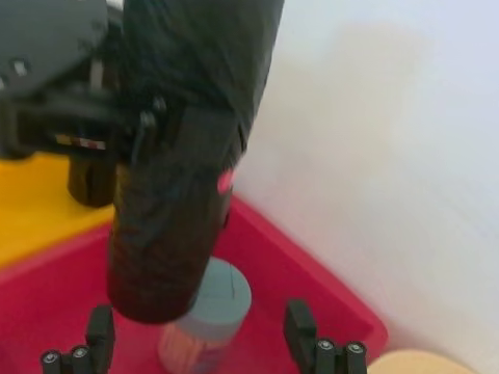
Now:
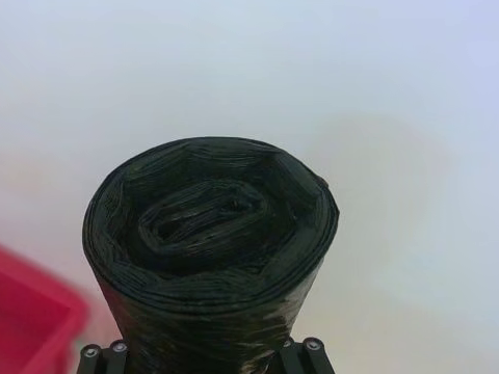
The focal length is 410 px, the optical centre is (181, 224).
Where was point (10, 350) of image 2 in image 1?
[276, 343]
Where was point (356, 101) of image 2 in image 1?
out of view
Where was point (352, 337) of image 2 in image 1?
out of view
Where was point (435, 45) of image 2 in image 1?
out of view
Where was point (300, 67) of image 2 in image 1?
out of view
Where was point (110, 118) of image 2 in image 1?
out of view
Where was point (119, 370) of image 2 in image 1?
on the gripper
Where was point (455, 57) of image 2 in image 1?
out of view
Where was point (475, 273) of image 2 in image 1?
out of view
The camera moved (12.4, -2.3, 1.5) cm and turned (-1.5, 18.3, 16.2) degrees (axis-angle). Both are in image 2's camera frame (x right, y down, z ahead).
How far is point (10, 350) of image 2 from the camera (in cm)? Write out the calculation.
In image 1: (276, 343)
Lens distortion: small
Without the rotation = (276, 343) rotated by (1.5, -18.3, -16.2) degrees = (172, 316)
Shift in x = 172 - 10 = 162 px
Pixels from centre = 172 - 181 = -9 px
Depth = (focal length × move right - pixels from centre × move ahead) / shift = (410 × 12.4 - (-9) × 1.5) / 162 = (5084 - (-13.5)) / 162 = 5097.5 / 162 = 31.5 cm
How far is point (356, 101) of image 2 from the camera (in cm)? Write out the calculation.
In image 1: out of view, so can't triangulate
Estimated depth ≈ 14.8 cm
